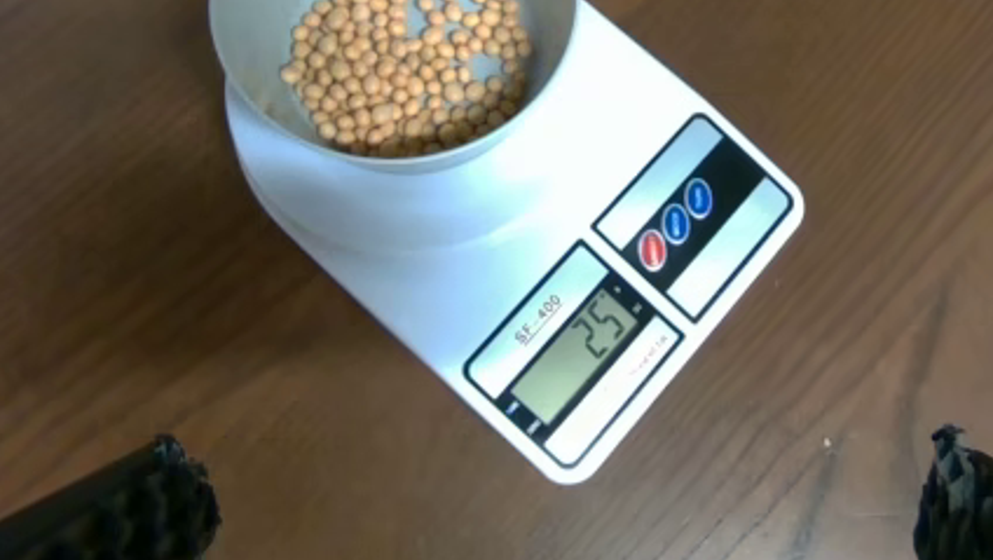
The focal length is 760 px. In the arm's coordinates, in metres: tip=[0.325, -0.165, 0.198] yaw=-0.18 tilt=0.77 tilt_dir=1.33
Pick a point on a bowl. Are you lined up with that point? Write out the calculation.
Bowl: pixel (399, 59)
Where the gripper would land if lowered vertically: (527, 473)
Offset right in the picture ≈ -0.052 m
Offset up in the picture ≈ 0.147 m
Picture right, in the arm's axes = (cos(yaw), sin(yaw)) = (cos(-0.18), sin(-0.18)) = (0.984, -0.179)
Picture up, in the arm's axes = (-sin(yaw), cos(yaw)) = (0.179, 0.984)
Move = offset right · picture right + offset up · picture up = -0.052 · (0.984, -0.179) + 0.147 · (0.179, 0.984) = (-0.025, 0.154) m
Target = tip + move = (0.325, -0.165) + (-0.025, 0.154) = (0.300, -0.011) m
Distance to move = √((-0.025)² + 0.154²) = 0.156 m
Lined up (within 0.02 m)? 0.156 ≥ 0.02, so no
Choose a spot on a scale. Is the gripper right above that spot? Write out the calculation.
Scale: pixel (619, 80)
Where the gripper would land if lowered vertically: (527, 473)
Offset right in the picture ≈ 0.033 m
Offset up in the picture ≈ 0.153 m
Picture right, in the arm's axes = (cos(yaw), sin(yaw)) = (cos(-0.18), sin(-0.18)) = (0.984, -0.179)
Picture up, in the arm's axes = (-sin(yaw), cos(yaw)) = (0.179, 0.984)
Move = offset right · picture right + offset up · picture up = 0.033 · (0.984, -0.179) + 0.153 · (0.179, 0.984) = (0.060, 0.145) m
Target = tip + move = (0.325, -0.165) + (0.060, 0.145) = (0.385, -0.020) m
Distance to move = √(0.060² + 0.145²) = 0.157 m
Lined up (within 0.02 m)? 0.157 ≥ 0.02, so no
